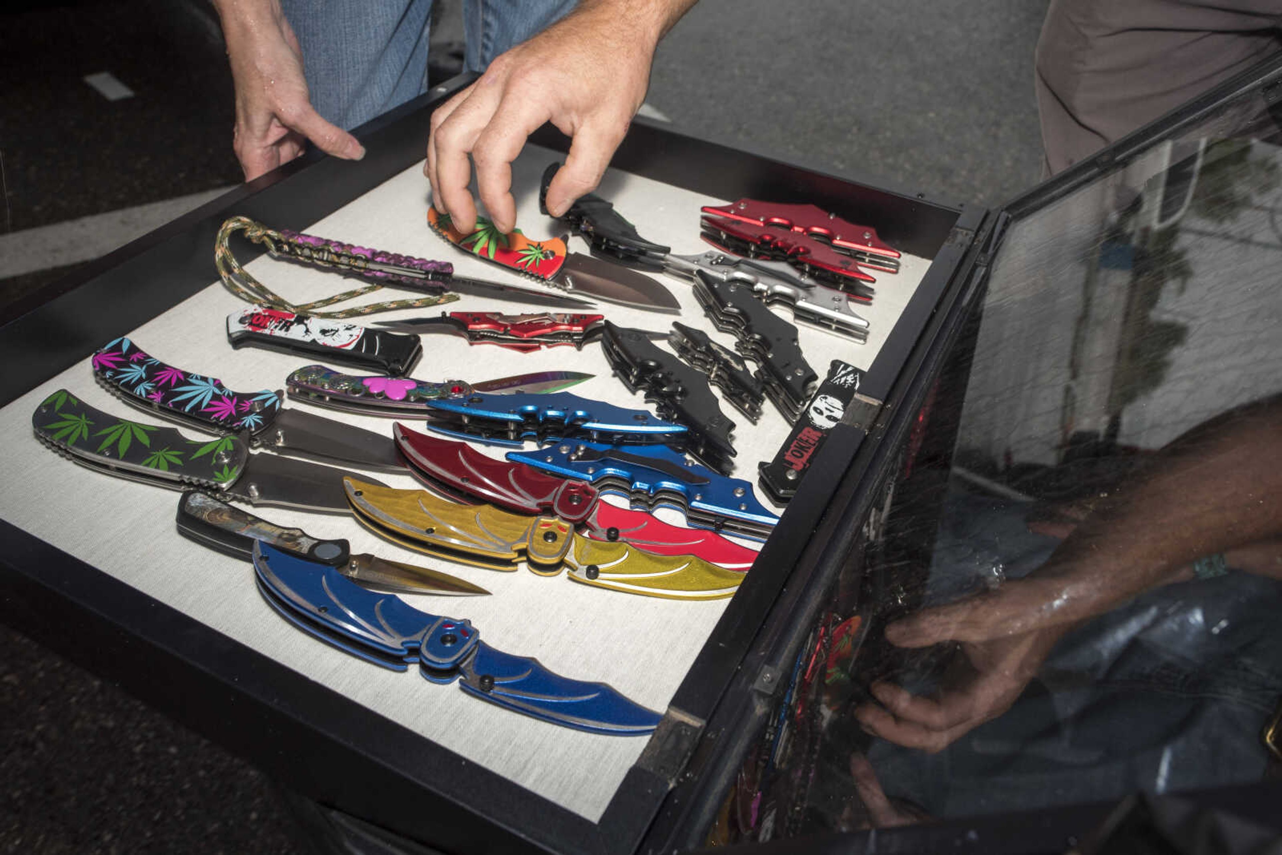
The distance from the camera to the gold folding knife at (528,543) is 0.78 metres.
The distance from the camera to the butterfly knife at (435,646) is 0.71 metres.
The distance from the camera to the red anodized handle knife at (557,500) is 0.81 metres.
The distance from the camera to the braided cord at (278,301) is 0.96 metres.
The breadth of the braided cord at (278,301) is about 0.05 metres.
